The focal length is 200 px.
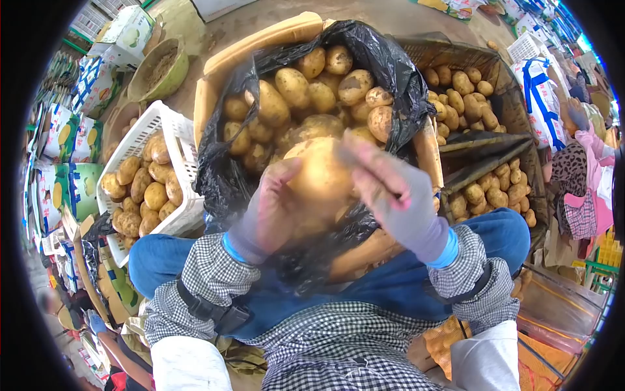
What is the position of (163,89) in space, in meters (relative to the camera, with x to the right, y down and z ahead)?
(-0.734, -0.481, 0.593)

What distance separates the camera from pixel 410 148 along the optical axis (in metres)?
0.361

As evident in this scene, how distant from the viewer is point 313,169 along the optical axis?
20.8 centimetres

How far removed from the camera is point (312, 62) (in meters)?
0.356

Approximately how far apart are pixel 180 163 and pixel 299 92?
0.341 m

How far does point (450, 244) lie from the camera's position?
19.9 cm

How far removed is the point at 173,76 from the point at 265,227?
92.1 centimetres

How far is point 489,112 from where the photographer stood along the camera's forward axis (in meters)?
0.525

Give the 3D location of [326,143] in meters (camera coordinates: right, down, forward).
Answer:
(0.002, -0.054, 0.205)

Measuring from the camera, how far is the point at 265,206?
0.657ft

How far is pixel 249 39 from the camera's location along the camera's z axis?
31.4 centimetres

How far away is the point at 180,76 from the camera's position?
64.5cm

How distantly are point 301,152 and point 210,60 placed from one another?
376mm

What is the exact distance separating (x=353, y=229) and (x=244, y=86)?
0.345 meters

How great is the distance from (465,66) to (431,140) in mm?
734

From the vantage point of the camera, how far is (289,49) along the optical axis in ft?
1.166

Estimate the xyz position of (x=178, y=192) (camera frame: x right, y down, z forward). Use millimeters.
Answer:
(-432, -9, 477)

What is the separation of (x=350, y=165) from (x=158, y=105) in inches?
23.45
